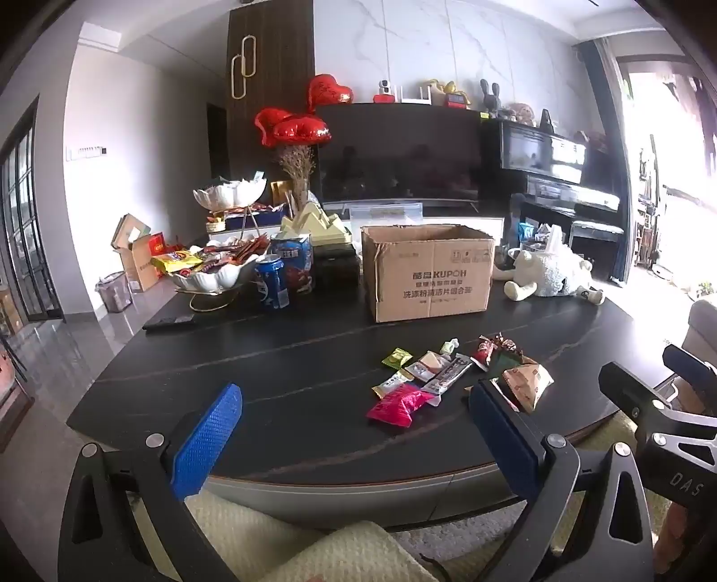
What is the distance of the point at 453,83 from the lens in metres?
1.467

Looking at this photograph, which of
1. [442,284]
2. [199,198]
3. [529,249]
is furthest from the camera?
[529,249]

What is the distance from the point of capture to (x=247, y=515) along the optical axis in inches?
9.91

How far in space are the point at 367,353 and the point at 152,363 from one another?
15.99 inches

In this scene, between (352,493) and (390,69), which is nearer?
(352,493)

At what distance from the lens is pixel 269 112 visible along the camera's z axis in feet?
4.727

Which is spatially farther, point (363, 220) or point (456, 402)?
point (363, 220)

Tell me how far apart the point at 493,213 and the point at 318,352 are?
177.9 centimetres

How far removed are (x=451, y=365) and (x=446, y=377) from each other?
0.096 ft

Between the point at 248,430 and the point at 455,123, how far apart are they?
2077 millimetres

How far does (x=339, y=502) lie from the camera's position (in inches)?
10.27

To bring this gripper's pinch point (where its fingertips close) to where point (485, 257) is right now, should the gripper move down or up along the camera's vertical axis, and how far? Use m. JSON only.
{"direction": "up", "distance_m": 0.121}

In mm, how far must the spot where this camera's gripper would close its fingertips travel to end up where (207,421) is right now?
72

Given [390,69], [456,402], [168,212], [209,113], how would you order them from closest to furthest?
[456,402] → [390,69] → [168,212] → [209,113]

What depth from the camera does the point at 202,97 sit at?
8.599 feet

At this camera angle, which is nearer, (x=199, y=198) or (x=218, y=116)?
(x=199, y=198)

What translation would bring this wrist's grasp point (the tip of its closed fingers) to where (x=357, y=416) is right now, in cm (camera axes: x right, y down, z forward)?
(0.3, 10.5, 19.3)

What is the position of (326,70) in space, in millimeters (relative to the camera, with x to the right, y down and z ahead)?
(-203, -1679, 1432)

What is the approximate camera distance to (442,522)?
346mm

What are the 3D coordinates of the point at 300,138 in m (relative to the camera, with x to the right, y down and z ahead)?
(-0.324, -0.975, 1.380)

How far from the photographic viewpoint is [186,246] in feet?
9.206

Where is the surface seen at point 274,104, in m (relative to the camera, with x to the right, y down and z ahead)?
(-0.575, -1.414, 1.513)

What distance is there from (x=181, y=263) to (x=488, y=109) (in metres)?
2.189

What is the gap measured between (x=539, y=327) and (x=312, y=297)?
1.626ft

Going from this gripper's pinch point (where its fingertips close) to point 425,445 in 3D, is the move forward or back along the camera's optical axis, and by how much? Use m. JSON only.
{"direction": "forward", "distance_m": 0.146}

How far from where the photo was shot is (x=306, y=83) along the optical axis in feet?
4.788

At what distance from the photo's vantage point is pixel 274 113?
4.717 feet
